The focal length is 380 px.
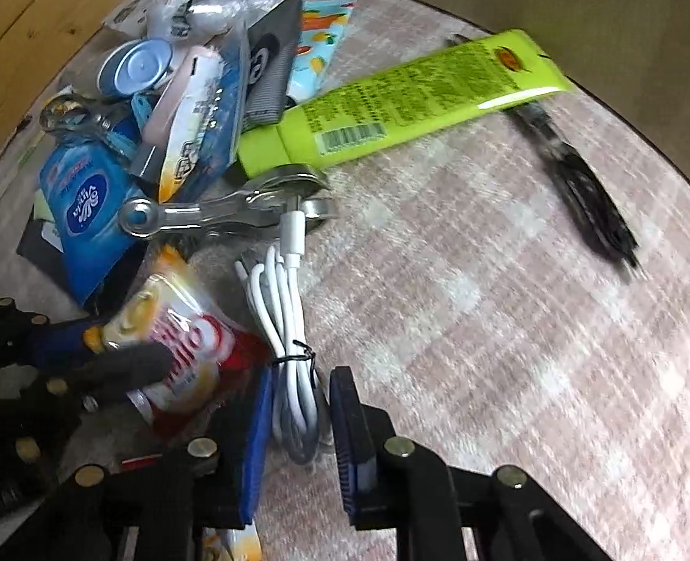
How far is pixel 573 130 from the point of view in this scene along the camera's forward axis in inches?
5.09

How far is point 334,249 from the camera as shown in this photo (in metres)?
0.139

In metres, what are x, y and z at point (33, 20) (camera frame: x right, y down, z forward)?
(-0.284, -0.250, 0.194)

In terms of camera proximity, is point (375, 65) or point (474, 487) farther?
point (375, 65)

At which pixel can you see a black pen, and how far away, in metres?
[586,189], 0.119 metres

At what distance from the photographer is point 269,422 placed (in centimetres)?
10.1

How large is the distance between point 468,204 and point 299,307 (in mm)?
72

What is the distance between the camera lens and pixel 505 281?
0.122 meters

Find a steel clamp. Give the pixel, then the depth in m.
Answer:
(226, 207), 0.133 m

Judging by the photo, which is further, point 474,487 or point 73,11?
point 73,11

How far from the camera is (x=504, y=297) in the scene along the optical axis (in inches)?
4.76

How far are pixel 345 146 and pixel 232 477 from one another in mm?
118

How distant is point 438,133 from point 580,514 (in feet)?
0.510

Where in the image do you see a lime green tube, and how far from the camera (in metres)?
(421, 97), 0.137 metres

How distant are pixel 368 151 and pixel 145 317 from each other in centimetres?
10.5

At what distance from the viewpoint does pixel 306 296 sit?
0.137 meters

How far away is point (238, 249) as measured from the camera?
6.00 inches

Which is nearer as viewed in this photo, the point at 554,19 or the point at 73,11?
the point at 554,19

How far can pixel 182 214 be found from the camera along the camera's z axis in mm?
131

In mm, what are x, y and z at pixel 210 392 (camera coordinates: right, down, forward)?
(-49, 42, 128)

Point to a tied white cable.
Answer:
(284, 299)
